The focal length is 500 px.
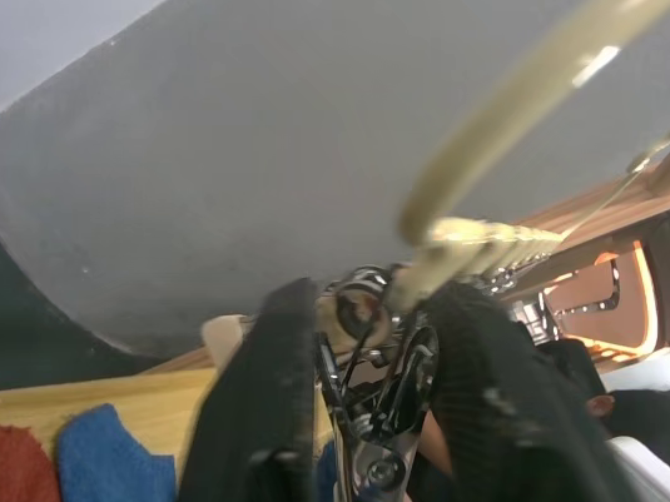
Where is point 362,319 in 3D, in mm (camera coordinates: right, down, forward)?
(5, 12, 88)

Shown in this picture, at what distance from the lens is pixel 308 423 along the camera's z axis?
61 mm

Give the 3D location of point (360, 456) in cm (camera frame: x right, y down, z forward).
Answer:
(0.5, 3.8, 9.1)

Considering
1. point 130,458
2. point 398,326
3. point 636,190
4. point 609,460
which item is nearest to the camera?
point 609,460

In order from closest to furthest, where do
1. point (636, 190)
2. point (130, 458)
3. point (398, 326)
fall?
point (398, 326), point (130, 458), point (636, 190)

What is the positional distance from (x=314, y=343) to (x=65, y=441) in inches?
10.41

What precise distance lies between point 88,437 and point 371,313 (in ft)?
0.870

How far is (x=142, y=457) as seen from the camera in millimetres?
311

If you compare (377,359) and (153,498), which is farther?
(153,498)

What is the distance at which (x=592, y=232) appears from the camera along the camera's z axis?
1.478 feet

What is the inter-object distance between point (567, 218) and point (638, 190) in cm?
6.3

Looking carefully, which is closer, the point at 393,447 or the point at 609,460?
the point at 609,460

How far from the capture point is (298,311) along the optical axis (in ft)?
0.260

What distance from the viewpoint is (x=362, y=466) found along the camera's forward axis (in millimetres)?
92

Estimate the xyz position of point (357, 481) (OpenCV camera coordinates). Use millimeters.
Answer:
(4, 44, 94)

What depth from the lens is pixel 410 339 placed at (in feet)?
0.282

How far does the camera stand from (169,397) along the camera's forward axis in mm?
357

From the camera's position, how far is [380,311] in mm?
88

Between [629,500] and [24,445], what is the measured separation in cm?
27.7

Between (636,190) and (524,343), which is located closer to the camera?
(524,343)

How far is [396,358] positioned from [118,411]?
0.285 meters

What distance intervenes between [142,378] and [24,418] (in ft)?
0.293

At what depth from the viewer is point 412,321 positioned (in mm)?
86
